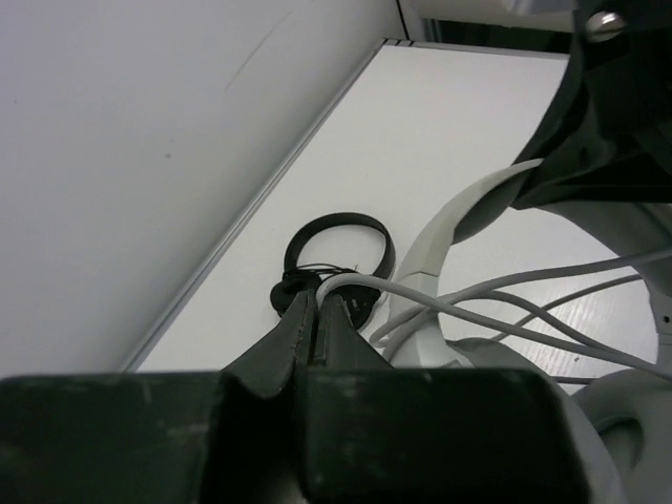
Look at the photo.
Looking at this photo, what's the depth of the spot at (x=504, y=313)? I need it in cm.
44.5cm
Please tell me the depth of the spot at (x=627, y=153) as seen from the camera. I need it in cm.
14.2cm
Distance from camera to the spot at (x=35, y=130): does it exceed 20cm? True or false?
True
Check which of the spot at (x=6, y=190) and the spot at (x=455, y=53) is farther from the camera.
The spot at (x=455, y=53)
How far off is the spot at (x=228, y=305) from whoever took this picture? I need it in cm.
58.1cm
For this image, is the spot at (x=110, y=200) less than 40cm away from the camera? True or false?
False
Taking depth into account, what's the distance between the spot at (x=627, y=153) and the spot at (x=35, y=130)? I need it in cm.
54.5cm
